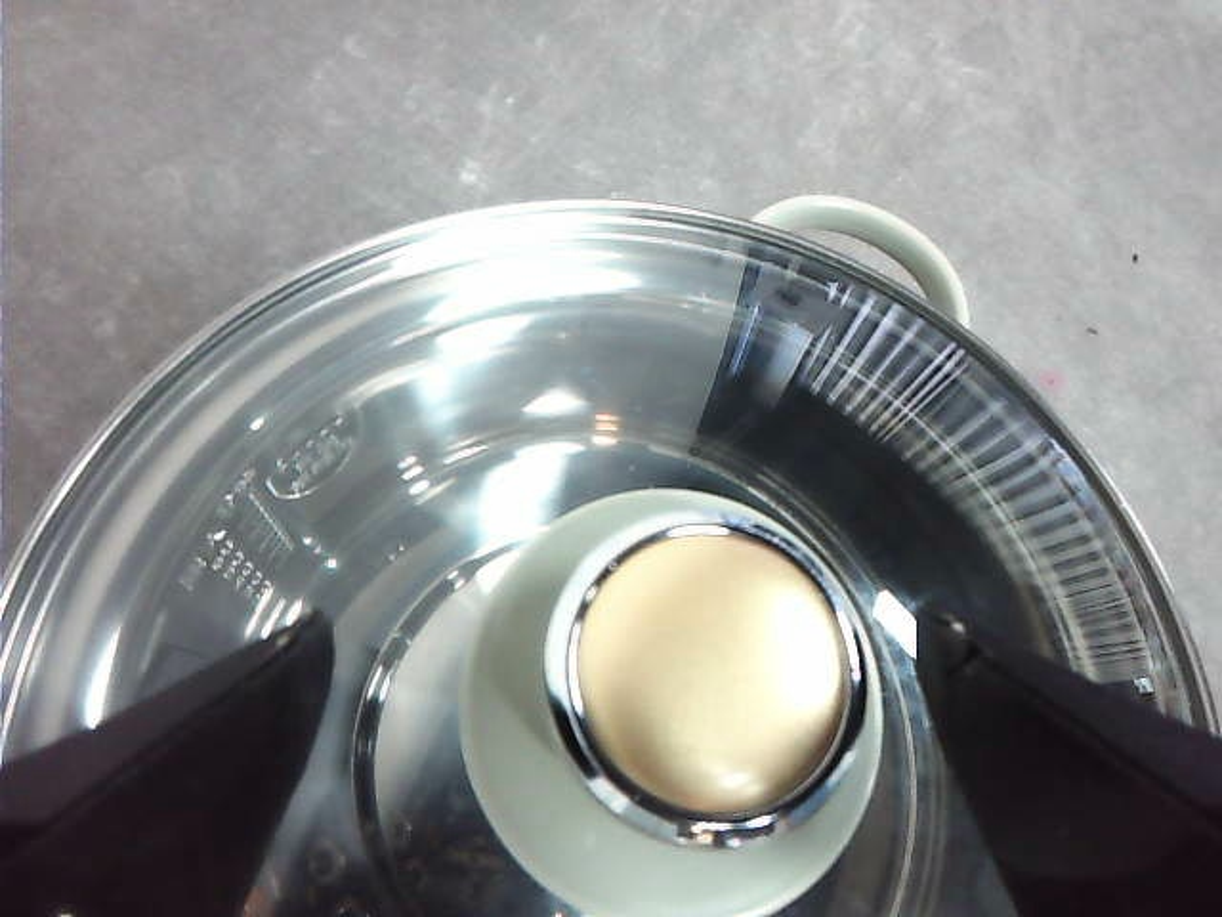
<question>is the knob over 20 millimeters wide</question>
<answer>Yes.</answer>
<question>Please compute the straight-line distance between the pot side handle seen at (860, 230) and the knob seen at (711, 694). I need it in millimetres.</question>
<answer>172 millimeters.</answer>
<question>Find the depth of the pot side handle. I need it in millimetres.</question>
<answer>252 millimeters.</answer>
